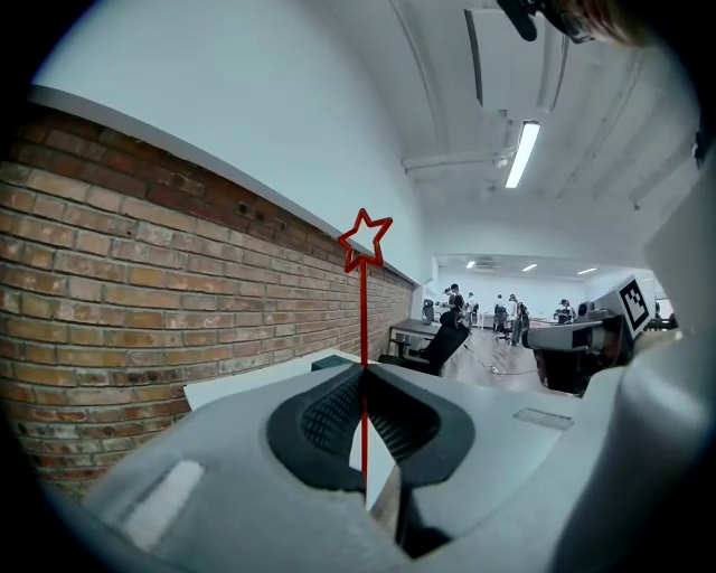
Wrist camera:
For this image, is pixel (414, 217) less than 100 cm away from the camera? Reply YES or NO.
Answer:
NO
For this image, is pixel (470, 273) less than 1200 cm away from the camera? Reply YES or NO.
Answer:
YES
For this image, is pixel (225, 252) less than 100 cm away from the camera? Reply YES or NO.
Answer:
YES
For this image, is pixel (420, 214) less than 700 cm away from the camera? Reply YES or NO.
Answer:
YES
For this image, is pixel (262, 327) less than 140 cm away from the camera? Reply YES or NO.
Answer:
YES
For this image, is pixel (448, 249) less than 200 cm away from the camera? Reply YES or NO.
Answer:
NO
